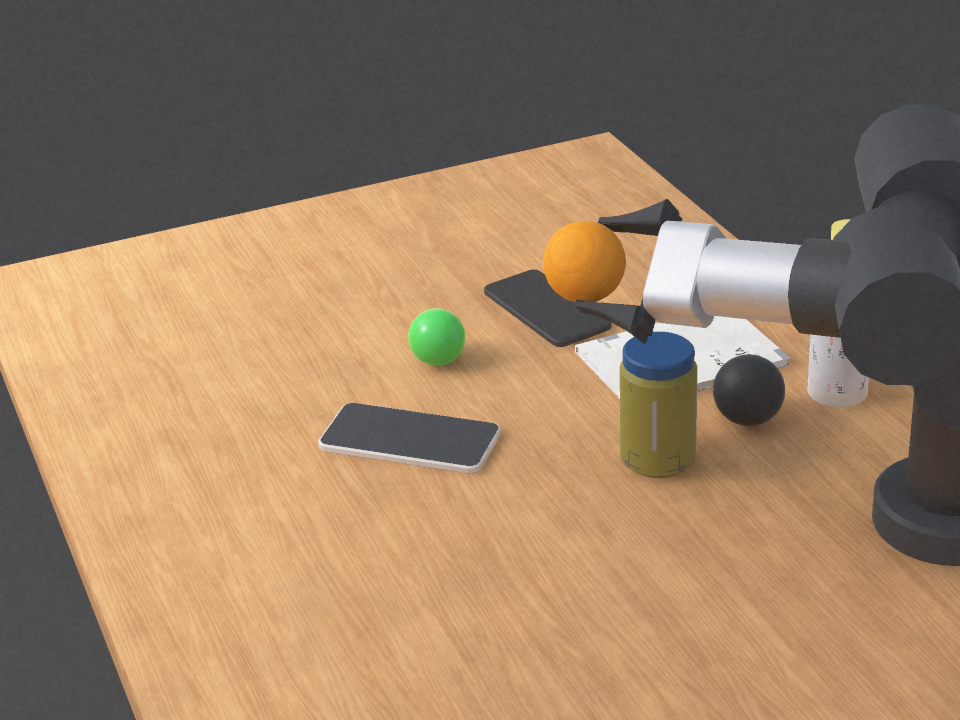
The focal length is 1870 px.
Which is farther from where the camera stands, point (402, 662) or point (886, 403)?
point (886, 403)

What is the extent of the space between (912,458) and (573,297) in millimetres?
326

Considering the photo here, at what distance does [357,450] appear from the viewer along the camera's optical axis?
5.654ft

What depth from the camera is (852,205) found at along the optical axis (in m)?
3.603

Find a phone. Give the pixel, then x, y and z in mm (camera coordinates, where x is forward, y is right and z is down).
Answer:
(544,309), at (1929, 67, -52)

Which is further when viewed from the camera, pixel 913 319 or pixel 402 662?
pixel 402 662

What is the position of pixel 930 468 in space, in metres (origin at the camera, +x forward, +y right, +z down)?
(1.536, 0.371, 0.089)

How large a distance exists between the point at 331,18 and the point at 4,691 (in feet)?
8.074

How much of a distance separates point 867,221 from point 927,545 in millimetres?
320

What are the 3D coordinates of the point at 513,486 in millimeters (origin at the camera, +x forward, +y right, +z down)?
(1676, 30, 114)

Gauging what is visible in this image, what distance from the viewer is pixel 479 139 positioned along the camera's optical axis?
3.940 m

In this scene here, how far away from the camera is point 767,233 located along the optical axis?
352.0 centimetres

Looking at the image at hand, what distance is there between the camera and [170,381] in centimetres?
185.7

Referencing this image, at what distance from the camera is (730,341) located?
185.6cm

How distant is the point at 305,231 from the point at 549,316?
35.4 cm

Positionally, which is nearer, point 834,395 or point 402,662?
point 402,662

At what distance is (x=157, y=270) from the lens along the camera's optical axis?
81.02 inches

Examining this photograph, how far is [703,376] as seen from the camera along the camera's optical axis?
1.803 m
